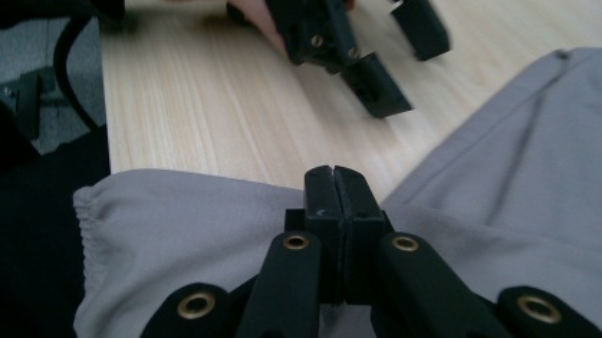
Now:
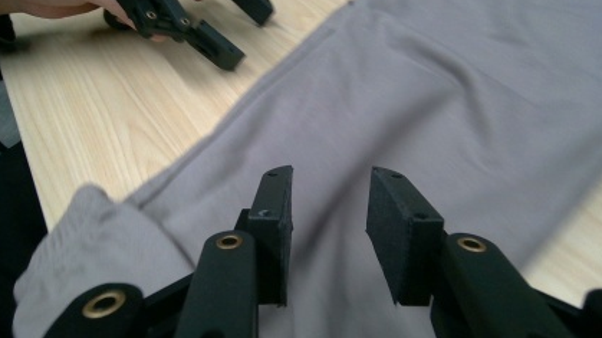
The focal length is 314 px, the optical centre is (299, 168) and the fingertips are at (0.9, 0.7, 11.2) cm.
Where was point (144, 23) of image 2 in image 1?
[302, 49]
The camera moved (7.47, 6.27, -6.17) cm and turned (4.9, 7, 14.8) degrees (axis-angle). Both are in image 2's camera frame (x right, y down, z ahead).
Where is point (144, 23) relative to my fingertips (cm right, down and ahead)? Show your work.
Same point in image 1: (302, 49)
Lens distortion: small
With the camera's turn undone = (302, 49) rotated by (-4.9, -7, -14.8) degrees = (238, 85)
Parallax in x = 238 − 144 = 94 px
Pixels from centre = 238 − 299 = -61 px
Depth = (focal length × move right − pixels from centre × move ahead) / parallax = (314 × 7.47 − (-61) × (-6.17)) / 94 = (2345.58 − 376.37) / 94 = 1969.21 / 94 = 20.9 cm
Right of the camera ≈ -10.4 cm
Down from the camera ≈ -9.8 cm
Offset = (right, down, depth) − fingertips = (-10.4, -9.8, 20.9) − (0.9, 0.7, 11.2) = (-11.3, -10.5, 9.7) cm
Is that point where the fingertips would close? no
